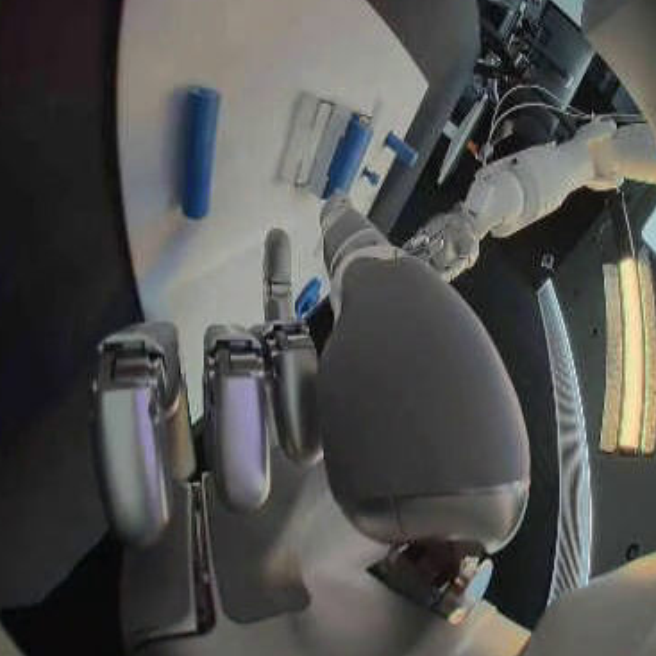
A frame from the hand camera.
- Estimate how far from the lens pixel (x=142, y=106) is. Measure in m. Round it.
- Approximately 0.06 m.
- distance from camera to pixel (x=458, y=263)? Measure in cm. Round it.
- Maybe 37 cm.
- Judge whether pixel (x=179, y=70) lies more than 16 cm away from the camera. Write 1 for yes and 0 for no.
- 0
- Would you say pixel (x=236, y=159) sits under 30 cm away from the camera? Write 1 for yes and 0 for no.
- 1
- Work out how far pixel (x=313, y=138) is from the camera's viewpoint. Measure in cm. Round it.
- Estimated at 15 cm.
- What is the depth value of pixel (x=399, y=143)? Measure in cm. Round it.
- I'd estimate 26 cm.
